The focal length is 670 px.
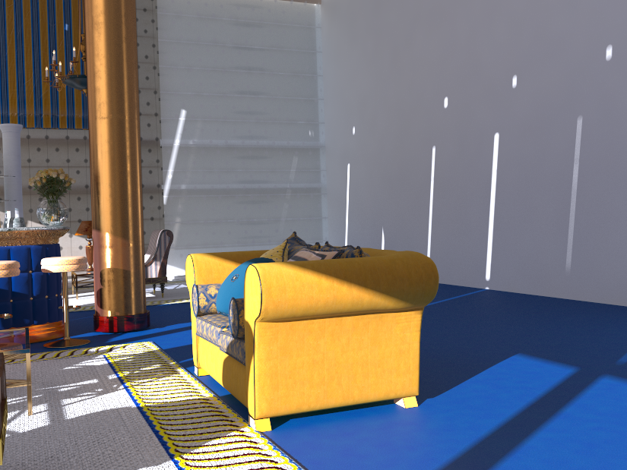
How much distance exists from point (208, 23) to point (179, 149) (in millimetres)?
2581

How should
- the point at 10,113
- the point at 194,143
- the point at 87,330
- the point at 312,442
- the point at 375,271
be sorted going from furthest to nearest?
the point at 194,143 > the point at 10,113 > the point at 87,330 > the point at 375,271 > the point at 312,442

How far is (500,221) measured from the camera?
9130 mm

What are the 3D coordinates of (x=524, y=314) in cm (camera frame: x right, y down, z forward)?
(216, 82, 692)

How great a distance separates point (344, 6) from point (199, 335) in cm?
1023

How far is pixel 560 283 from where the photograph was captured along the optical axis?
8154 millimetres

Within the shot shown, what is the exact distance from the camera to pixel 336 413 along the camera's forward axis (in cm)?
361

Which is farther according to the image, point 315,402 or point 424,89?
point 424,89

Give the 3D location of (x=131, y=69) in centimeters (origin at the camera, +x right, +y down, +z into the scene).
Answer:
(-181, -165, 669)

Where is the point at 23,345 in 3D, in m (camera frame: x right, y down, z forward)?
(-1.62, 0.62, 3.78)

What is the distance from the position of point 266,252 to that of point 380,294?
1202 mm

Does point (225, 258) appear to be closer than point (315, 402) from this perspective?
No

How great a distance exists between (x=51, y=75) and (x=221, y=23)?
11.2 ft

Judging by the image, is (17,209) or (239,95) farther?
(239,95)

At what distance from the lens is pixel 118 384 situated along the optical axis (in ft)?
14.5

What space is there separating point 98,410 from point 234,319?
999mm

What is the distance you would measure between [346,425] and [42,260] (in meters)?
3.66

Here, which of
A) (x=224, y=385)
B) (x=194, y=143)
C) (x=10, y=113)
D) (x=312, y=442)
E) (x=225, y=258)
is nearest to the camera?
(x=312, y=442)

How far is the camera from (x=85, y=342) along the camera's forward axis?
19.9 ft

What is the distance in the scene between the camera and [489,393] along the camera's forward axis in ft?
12.8

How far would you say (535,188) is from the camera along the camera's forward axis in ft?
27.8

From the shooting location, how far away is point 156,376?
4617mm

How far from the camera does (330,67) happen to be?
1384cm
